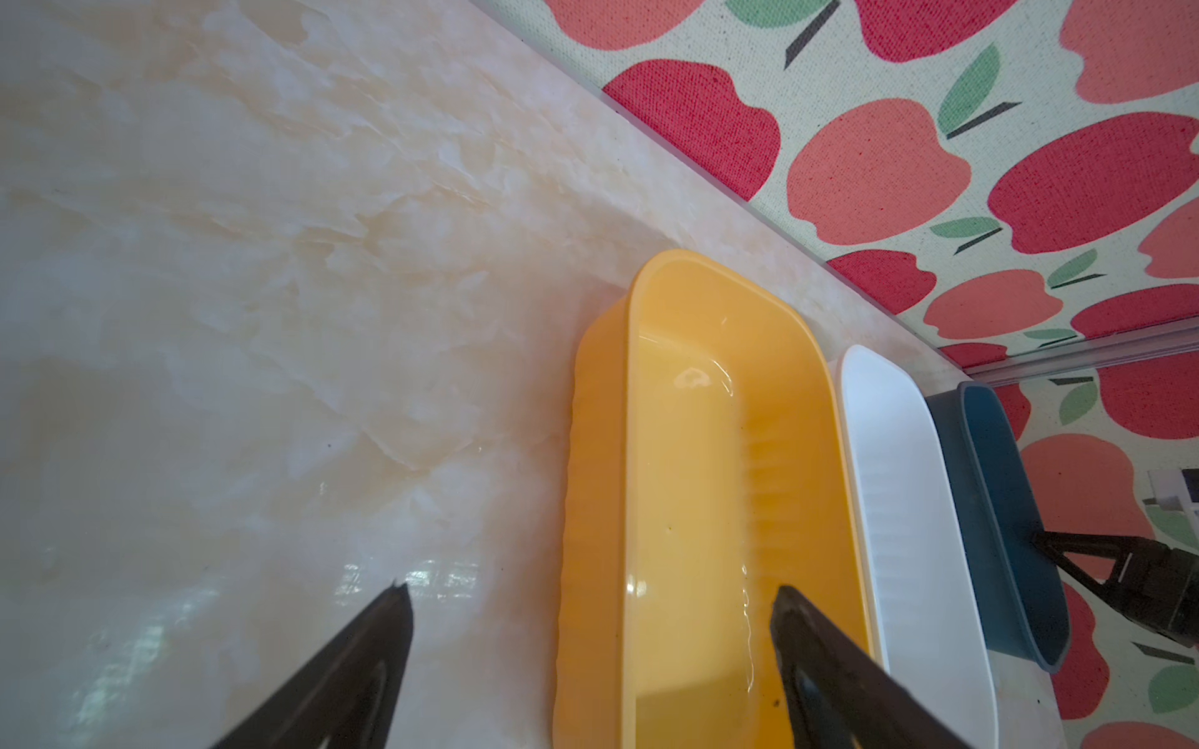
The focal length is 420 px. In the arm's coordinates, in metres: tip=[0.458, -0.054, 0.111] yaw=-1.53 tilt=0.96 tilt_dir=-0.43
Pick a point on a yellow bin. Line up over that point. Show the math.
Yellow bin: pixel (709, 510)
Spot straight below the gripper: (453, 575)
Offset right in the picture ≈ 0.155 m
Offset up in the picture ≈ 0.027 m
Picture right, in the arm's axes = (cos(yaw), sin(yaw)) = (cos(-1.53), sin(-1.53)) = (0.041, -0.999)
Picture up, in the arm's axes = (-sin(yaw), cos(yaw)) = (0.999, 0.041)
Move = offset right × picture right + offset up × picture up = 0.155 × (0.041, -0.999) + 0.027 × (0.999, 0.041) = (0.033, -0.154) m
Goal = tip + move = (0.458, -0.054) + (0.033, -0.154) = (0.491, -0.208) m
Length of the move = √(0.033² + (-0.154)²) = 0.157 m
Already lined up (within 0.02 m)? 0.157 ≥ 0.02, so no
